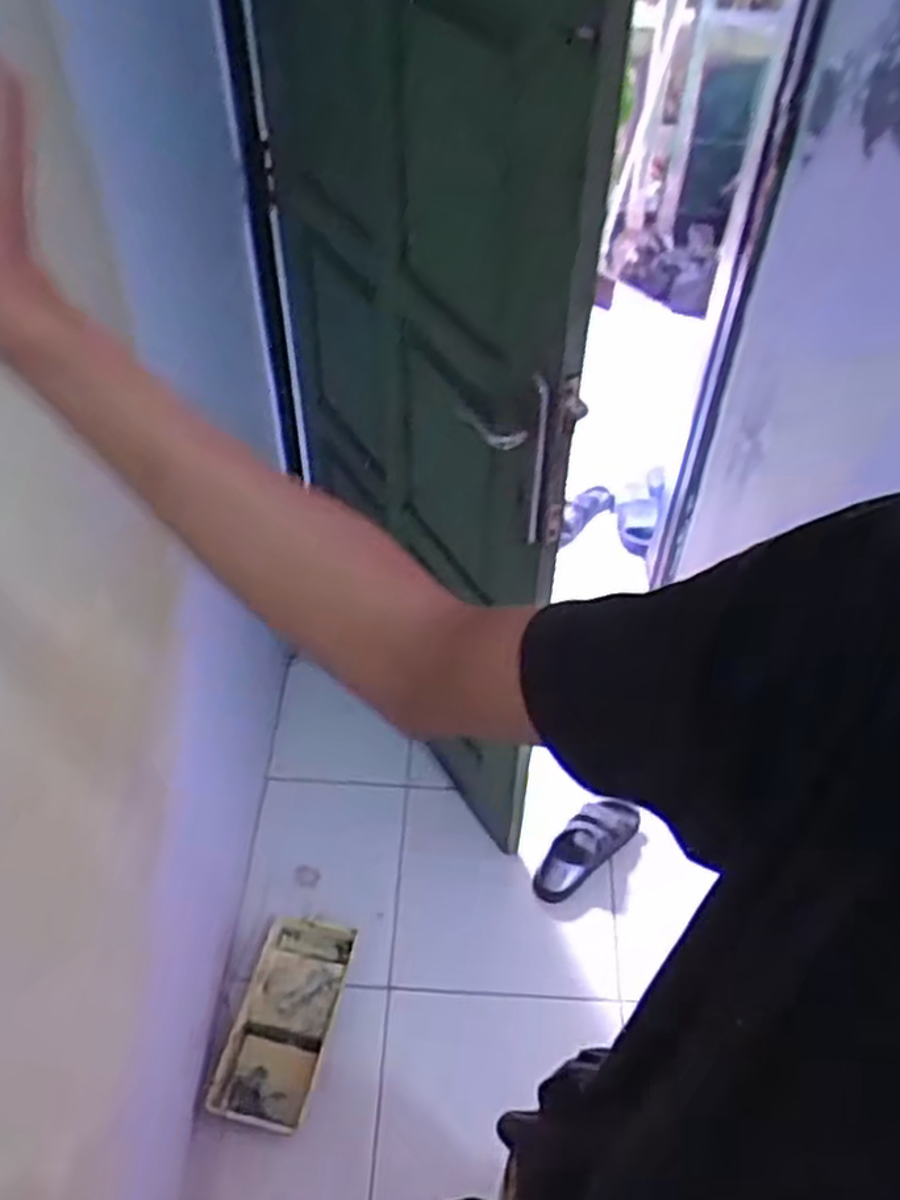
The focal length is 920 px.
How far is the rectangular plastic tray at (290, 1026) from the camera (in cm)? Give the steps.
Opposite edges: (314, 919), (248, 1124)
Real size: about 35.6 cm
Apparent size = sqrt((314 - 248)^2 + (1124 - 919)^2) = 215 px
Depth = focal length * real size / apparent size = 920 * 35.6 / 215 = 152.3 cm
